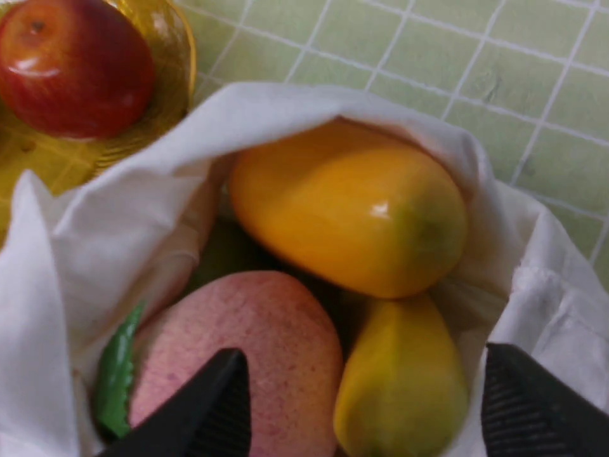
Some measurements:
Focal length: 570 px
Quick one: the spot at (366, 134) nearer the lens than the yellow banana located at (403, 381)?
no

Work out how much farther the spot at (290, 40) lies from the camera than the pink peach located at (287, 364) does.
~0.16 metres

Is the spot at (318, 370) less than 0.4 metres away from where the picture was taken?
yes

